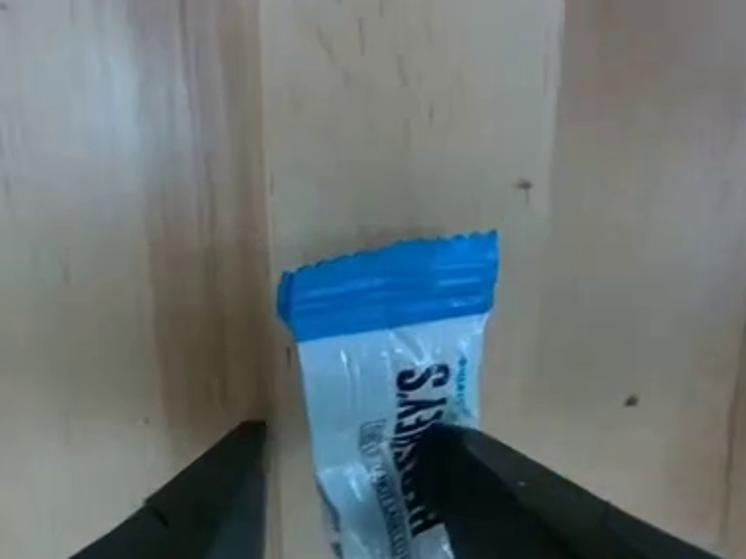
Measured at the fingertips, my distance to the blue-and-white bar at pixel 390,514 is 1.2 cm.
